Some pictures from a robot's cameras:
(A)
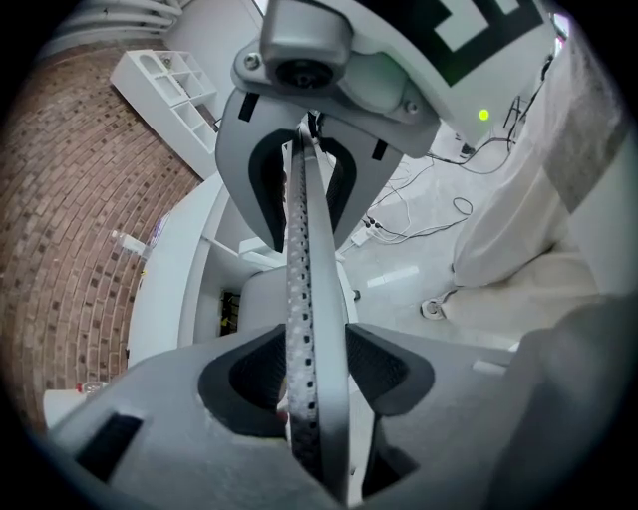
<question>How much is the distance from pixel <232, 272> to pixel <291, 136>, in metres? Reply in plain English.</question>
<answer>Roughly 0.778 m in a straight line.</answer>
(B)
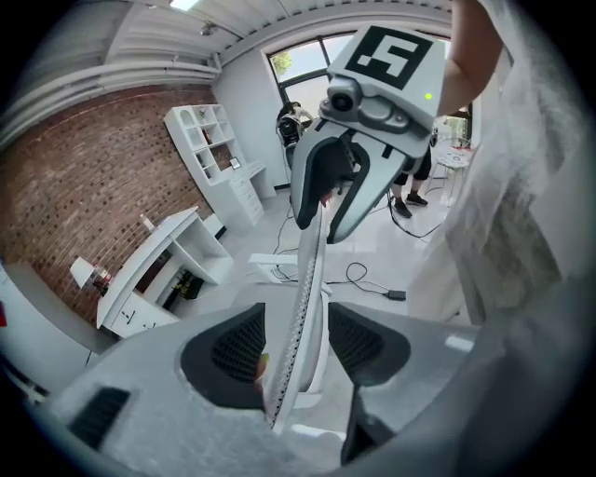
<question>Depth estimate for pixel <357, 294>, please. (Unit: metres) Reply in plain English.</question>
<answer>It's 0.904 m away.</answer>
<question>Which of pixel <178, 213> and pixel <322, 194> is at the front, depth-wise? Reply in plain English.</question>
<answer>The closer one is pixel <322, 194>.</answer>
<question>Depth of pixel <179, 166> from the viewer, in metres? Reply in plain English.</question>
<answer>Depth: 1.466 m.</answer>
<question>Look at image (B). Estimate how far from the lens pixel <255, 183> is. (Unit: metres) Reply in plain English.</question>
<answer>It's 2.562 m away.</answer>
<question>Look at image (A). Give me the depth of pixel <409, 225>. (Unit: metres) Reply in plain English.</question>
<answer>About 0.929 m.</answer>
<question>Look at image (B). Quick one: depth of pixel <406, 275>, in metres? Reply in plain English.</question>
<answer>Roughly 0.877 m from the viewpoint.</answer>
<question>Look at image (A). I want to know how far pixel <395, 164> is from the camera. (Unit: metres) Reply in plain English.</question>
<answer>0.075 m or so.</answer>
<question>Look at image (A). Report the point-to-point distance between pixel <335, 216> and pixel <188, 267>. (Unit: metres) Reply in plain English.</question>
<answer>Straight line: 0.424 m.</answer>
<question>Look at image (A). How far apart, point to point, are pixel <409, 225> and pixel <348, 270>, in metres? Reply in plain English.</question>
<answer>About 0.517 m, straight-line.</answer>
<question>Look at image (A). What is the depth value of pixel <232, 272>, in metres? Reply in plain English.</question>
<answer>Somewhere near 0.697 m.</answer>
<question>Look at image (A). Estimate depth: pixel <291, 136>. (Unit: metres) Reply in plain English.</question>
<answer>Looks like 0.065 m.</answer>
